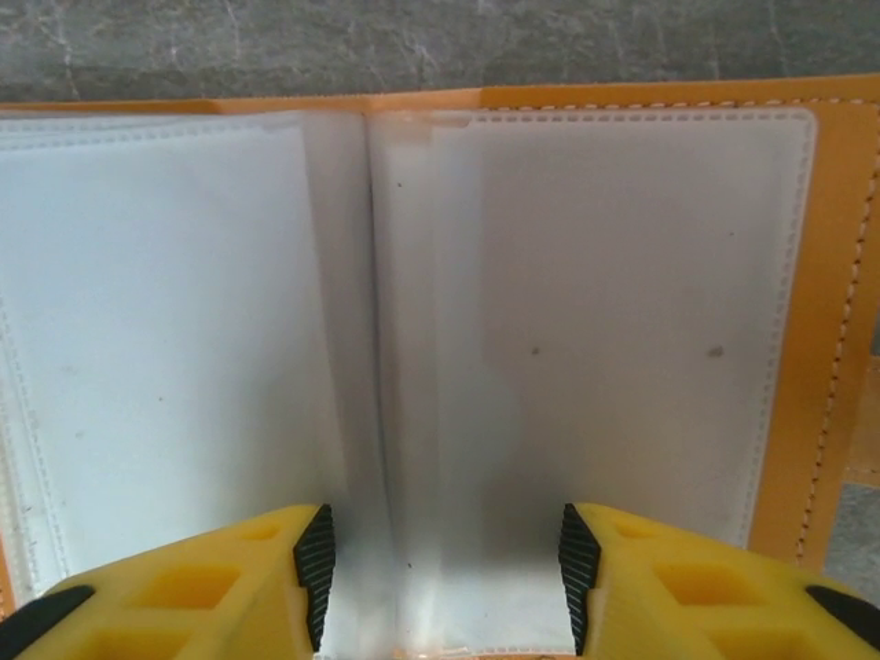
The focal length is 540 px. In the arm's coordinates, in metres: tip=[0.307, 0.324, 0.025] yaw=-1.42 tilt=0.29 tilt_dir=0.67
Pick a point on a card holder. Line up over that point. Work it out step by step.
Card holder: at (825, 275)
Going straight down, the gripper lands at: (447, 527)
Gap right in the picture ≈ 0.057 m
Gap up in the picture ≈ 0.044 m
Picture right, in the arm's axes = (cos(yaw), sin(yaw)) = (cos(-1.42), sin(-1.42)) = (0.150, -0.989)
Picture up, in the arm's axes = (-sin(yaw), cos(yaw)) = (0.989, 0.150)
Move = gap right × picture right + gap up × picture up = 0.057 × (0.150, -0.989) + 0.044 × (0.989, 0.150) = (0.052, -0.050) m
Target = tip + move = (0.307, 0.324) + (0.052, -0.050) = (0.359, 0.274) m
Distance to move = √(0.052² + (-0.050)²) = 0.072 m
Lined up before the move (within 0.02 m)? 0.072 ≥ 0.02, so no
